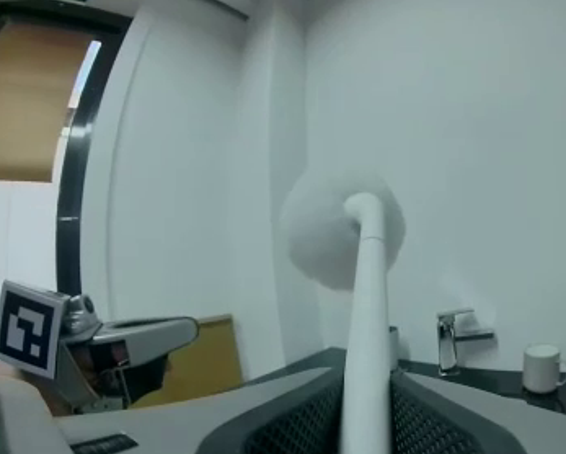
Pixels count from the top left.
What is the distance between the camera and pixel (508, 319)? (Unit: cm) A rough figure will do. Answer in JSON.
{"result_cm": 44}

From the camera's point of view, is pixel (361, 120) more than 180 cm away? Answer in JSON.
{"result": false}

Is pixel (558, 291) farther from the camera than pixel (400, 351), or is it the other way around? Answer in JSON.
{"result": "pixel (400, 351)"}

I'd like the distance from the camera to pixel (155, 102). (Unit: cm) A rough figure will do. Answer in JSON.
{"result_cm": 117}

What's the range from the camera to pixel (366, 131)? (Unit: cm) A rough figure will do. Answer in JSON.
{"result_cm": 88}

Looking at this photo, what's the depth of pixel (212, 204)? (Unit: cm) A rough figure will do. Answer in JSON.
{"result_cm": 126}

